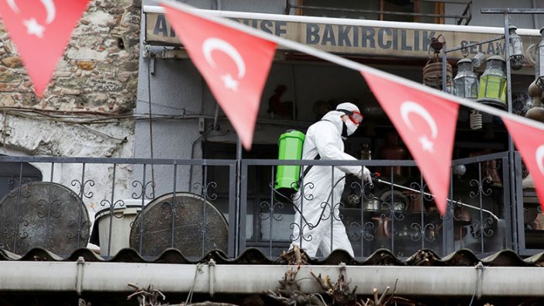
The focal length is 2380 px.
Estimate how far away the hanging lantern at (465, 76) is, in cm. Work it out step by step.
Edges: (465, 58), (465, 98)
Actual span ≈ 36.0 cm
Span in the image = 98 − 58 = 40 px
Distance from the camera = focal length × actual span / span in the image = 2380 × 36.0 / 40 = 2142.0 cm
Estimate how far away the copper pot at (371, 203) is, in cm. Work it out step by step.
Edges: (363, 204), (380, 204)
Actual span ≈ 16.7 cm
Span in the image = 380 − 363 = 17 px
Distance from the camera = focal length × actual span / span in the image = 2380 × 16.7 / 17 = 2338.0 cm
